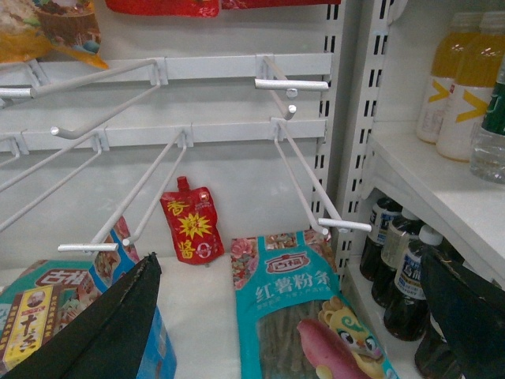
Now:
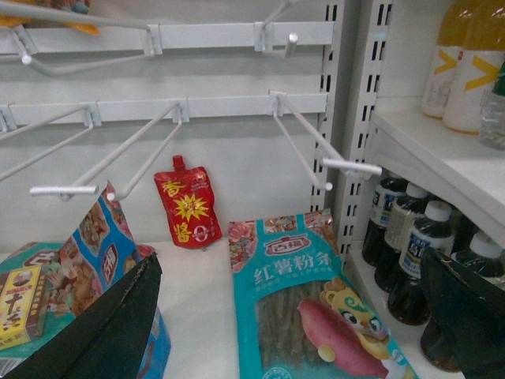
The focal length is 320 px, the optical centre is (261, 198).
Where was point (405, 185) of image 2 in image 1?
[401, 207]
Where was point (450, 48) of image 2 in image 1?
[442, 79]
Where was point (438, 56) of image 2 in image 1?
[431, 85]
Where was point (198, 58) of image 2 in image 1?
[202, 86]
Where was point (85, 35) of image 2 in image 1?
[95, 69]
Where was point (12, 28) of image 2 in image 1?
[26, 62]
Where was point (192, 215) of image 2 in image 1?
[195, 233]
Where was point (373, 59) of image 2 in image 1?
[370, 86]
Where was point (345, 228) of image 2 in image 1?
[343, 243]
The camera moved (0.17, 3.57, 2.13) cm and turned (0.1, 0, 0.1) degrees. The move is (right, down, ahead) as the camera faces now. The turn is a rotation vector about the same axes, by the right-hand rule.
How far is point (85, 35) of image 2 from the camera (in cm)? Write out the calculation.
Match in image 1: (95, 69)
Lens distortion: small
Corrected for the turn = (95, 69) rotated by (-0.1, 0, -0.1) degrees = (95, 70)
Parallax in y = 70 − 35 = 35 px
Pixels from centre = 70 − 198 = -128 px
Depth = (focal length × move down − pixels from centre × move ahead) / parallax = (320 × 3.57 − (-128) × 2.13) / 35 = (1142.4 − (-272.64)) / 35 = 1415.04 / 35 = 40.4 cm
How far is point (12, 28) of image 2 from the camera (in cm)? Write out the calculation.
Match in image 1: (26, 62)
Lens distortion: small
Corrected for the turn = (26, 62) rotated by (-0.1, 0, -0.1) degrees = (26, 63)
Parallax in y = 63 − 28 = 35 px
Pixels from centre = 63 − 198 = -135 px
Depth = (focal length × move down − pixels from centre × move ahead) / parallax = (320 × 3.57 − (-135) × 2.13) / 35 = (1142.4 − (-287.55)) / 35 = 1429.95 / 35 = 40.9 cm
